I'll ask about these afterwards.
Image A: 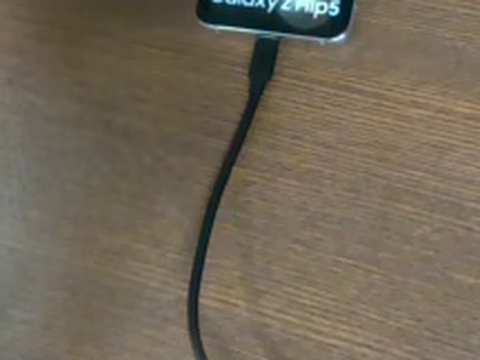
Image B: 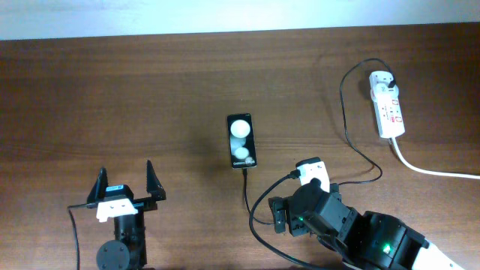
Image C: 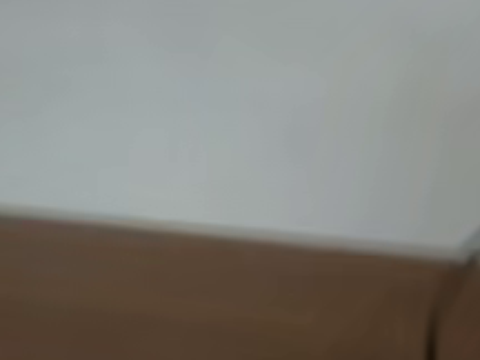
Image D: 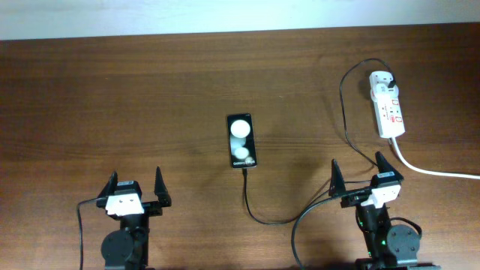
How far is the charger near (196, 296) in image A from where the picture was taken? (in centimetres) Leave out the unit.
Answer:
30.4
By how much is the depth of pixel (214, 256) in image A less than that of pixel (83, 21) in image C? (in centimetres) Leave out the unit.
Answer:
31.7
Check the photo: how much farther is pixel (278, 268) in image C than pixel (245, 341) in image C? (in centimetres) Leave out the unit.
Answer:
10.2
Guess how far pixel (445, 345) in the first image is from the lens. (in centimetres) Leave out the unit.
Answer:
27.5
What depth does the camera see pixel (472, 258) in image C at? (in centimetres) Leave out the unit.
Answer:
61.5
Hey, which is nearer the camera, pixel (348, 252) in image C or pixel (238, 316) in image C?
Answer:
pixel (238, 316) in image C
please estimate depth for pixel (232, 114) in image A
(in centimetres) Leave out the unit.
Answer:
32.0
